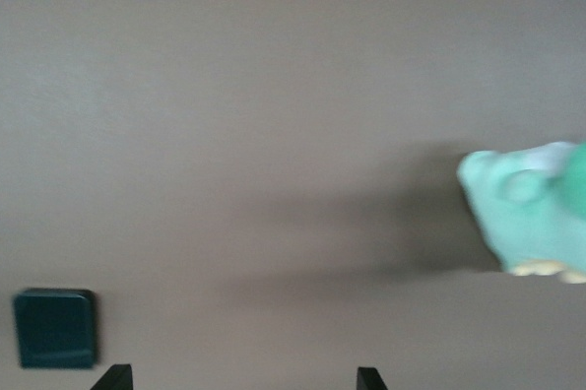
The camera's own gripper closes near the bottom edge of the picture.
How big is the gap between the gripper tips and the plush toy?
about 25.8 centimeters
